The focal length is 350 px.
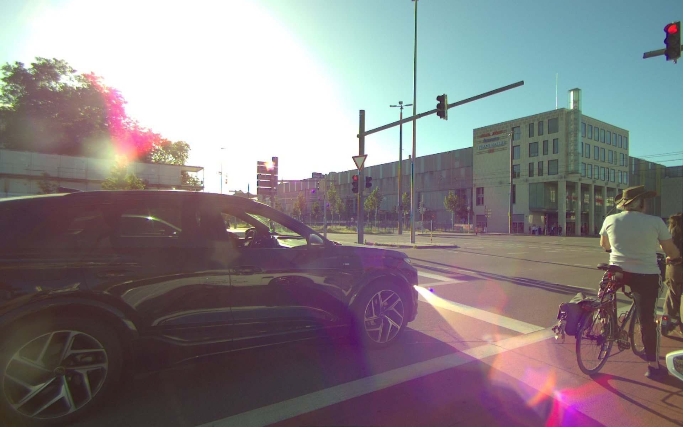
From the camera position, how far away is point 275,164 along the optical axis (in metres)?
33.4

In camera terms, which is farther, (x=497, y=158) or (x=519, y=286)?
(x=497, y=158)

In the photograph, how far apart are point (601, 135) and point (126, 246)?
8510 centimetres

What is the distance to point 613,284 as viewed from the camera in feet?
12.2

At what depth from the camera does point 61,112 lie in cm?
4585

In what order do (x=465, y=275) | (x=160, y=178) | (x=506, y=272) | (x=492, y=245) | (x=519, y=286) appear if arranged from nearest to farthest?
(x=519, y=286) → (x=465, y=275) → (x=506, y=272) → (x=492, y=245) → (x=160, y=178)

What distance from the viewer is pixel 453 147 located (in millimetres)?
77995

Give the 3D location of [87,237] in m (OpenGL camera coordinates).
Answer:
(-1.98, -0.16, -2.70)

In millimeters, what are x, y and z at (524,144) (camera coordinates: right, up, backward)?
(33523, 12788, -65146)

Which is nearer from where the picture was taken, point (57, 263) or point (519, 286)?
point (57, 263)

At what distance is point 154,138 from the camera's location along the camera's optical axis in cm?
6652

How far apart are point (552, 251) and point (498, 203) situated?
5721 centimetres

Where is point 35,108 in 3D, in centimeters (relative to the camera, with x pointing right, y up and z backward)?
(-4476, 1497, -5073)

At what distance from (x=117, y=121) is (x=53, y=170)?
11.7 meters

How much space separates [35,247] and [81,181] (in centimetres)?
4726

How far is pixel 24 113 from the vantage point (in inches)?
1728

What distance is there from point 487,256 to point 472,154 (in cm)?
6599

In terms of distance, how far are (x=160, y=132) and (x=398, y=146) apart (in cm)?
4861

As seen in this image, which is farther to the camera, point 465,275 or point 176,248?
point 465,275

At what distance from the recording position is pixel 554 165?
6116 cm

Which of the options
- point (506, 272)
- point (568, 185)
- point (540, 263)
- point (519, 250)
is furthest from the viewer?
point (568, 185)

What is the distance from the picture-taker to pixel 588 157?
215ft

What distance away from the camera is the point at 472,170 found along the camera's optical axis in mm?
73837
